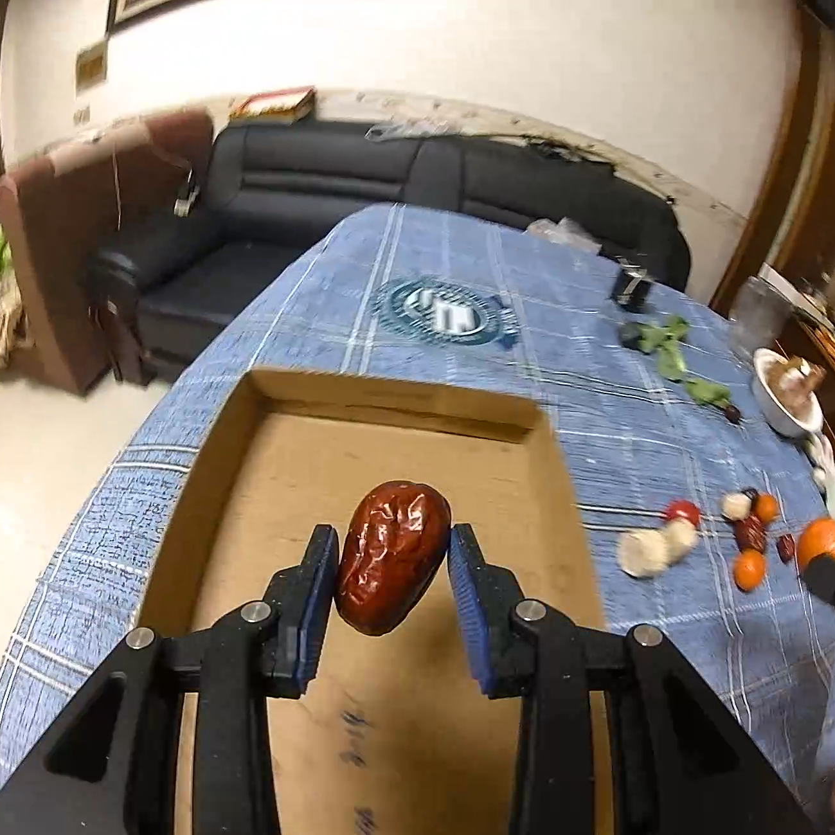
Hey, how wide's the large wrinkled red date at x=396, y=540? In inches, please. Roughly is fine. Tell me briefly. The large wrinkled red date at x=396, y=540 measures 1 in across.
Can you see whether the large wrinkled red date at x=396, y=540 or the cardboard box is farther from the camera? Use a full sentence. Depth comparison of the large wrinkled red date at x=396, y=540 and the cardboard box: the farther is the cardboard box.
